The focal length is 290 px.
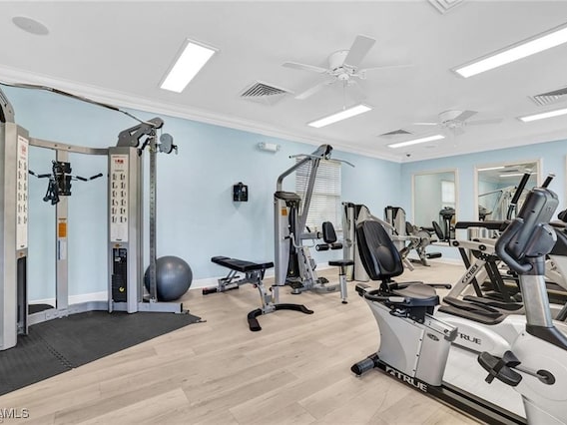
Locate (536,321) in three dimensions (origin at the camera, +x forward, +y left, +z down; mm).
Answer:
(1403, -1201, 519)

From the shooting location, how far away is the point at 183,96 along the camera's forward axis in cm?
383

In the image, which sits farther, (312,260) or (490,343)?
(312,260)

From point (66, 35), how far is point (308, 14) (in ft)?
6.92

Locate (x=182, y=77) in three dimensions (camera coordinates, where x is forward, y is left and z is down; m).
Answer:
(3.31, 1.16, -1.55)

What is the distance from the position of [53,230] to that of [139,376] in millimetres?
2388

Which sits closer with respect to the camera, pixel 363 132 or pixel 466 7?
pixel 466 7

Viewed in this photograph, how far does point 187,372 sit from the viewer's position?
6.66 feet

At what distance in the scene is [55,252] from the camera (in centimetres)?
323

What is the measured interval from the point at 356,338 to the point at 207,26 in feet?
9.76

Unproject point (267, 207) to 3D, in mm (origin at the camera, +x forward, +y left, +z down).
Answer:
(5179, 296, -98)

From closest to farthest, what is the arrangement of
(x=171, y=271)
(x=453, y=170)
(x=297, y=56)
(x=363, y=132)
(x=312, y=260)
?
(x=297, y=56)
(x=171, y=271)
(x=312, y=260)
(x=363, y=132)
(x=453, y=170)

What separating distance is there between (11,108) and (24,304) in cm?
177

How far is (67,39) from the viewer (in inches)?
101

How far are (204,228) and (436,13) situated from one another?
3665mm

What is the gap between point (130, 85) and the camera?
3520mm

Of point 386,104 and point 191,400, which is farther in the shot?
point 386,104

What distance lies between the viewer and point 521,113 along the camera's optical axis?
453 cm

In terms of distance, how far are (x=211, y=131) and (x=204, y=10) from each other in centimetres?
238

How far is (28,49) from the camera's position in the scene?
8.92 feet

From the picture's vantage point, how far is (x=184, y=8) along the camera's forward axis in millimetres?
2196

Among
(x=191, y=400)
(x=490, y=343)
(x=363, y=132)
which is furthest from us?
(x=363, y=132)

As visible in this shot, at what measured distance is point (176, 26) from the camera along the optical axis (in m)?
2.41
